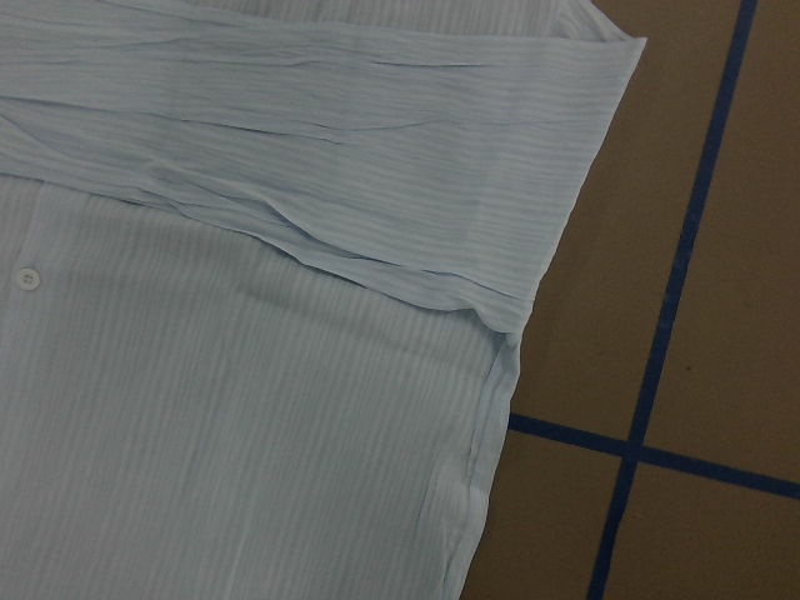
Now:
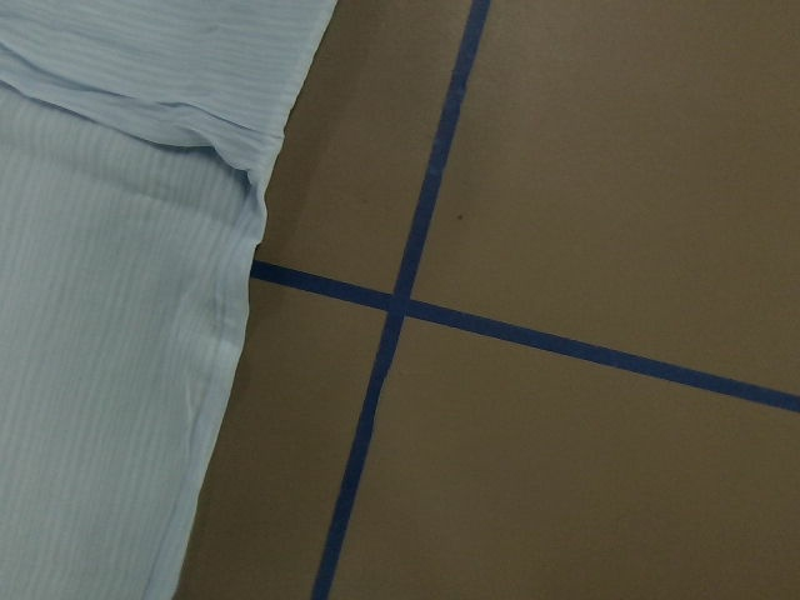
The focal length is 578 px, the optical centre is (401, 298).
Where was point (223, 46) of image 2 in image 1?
[481, 218]
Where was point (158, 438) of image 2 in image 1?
[412, 581]
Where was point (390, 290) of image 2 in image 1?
[624, 437]
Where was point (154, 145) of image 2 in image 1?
[418, 308]
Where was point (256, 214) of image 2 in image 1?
[508, 370]
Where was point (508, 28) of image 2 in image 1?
[729, 195]
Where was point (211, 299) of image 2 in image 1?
[466, 450]
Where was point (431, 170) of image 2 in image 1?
[662, 325]
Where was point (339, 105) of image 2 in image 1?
[579, 267]
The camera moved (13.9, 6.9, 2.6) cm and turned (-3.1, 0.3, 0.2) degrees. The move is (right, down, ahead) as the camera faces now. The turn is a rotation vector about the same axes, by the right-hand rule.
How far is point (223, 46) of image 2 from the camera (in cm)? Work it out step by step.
In image 1: (481, 218)
Lens distortion: small
Without the rotation = (481, 218) rotated by (3.1, -0.3, -0.2) degrees = (478, 186)
Parallax in x = 478 - 223 = 255 px
Pixels from centre = 478 - 401 = 77 px
Depth = (focal length · move right - pixels from centre · move ahead) / parallax = (578 · 13.9 - 77 · 2.6) / 255 = (8034.2 - 200.2) / 255 = 7834 / 255 = 30.7 cm
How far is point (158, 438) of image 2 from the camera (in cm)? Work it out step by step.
In image 1: (412, 581)
Lens distortion: small
Without the rotation = (412, 581) rotated by (3.1, -0.3, -0.2) degrees = (410, 543)
Parallax in x = 410 - 158 = 252 px
Pixels from centre = 410 - 401 = 9 px
Depth = (focal length · move right - pixels from centre · move ahead) / parallax = (578 · 13.9 - 9 · 2.6) / 252 = (8034.2 - 23.4) / 252 = 8010.8 / 252 = 31.8 cm
